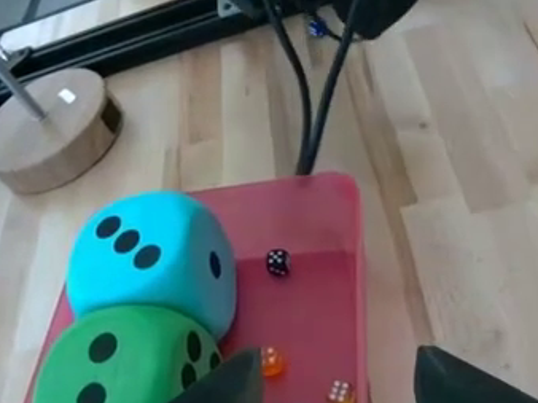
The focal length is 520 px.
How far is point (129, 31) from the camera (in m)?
0.576
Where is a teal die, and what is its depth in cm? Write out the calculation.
Location: (152, 252)
Endpoints: (73, 245), (235, 271)
Size in the image = √((235 − 73)² + (271 − 245)²) = 164 px
Actual size ≈ 10.0 cm
Depth = focal length × actual size / size in the image = 520 × 10.0 / 164 = 31.7 cm
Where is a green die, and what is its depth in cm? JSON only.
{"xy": [134, 352], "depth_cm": 25.9}
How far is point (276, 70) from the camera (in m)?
0.487
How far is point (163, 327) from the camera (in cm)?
26.5
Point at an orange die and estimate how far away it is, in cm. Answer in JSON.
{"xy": [343, 391], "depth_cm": 29.8}
